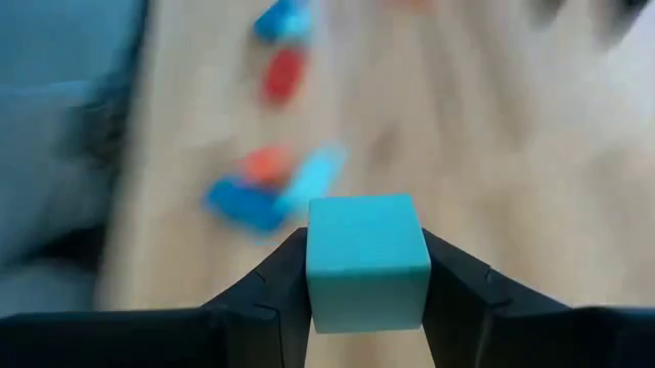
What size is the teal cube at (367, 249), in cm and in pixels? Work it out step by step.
Physical span ≈ 3.7 cm
Endpoints: (366, 196), (371, 331)
Span in the image = sqrt((371 - 366)^2 + (331 - 196)^2) = 135 px
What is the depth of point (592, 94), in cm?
33.0
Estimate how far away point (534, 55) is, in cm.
34.8
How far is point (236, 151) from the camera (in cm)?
32.2
